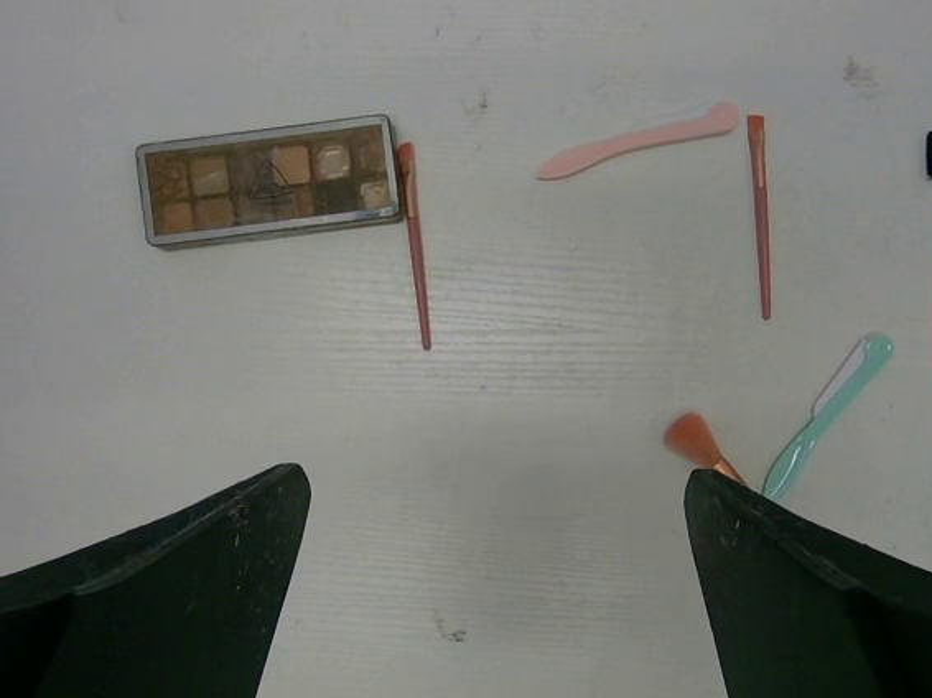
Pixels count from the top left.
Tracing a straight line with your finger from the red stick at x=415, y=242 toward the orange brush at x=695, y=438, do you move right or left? right
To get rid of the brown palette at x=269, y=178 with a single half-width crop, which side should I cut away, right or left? left
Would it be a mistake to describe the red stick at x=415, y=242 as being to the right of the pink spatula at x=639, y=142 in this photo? yes
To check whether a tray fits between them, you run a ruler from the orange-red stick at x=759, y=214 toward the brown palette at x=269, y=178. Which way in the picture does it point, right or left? left
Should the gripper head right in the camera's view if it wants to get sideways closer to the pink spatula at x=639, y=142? yes
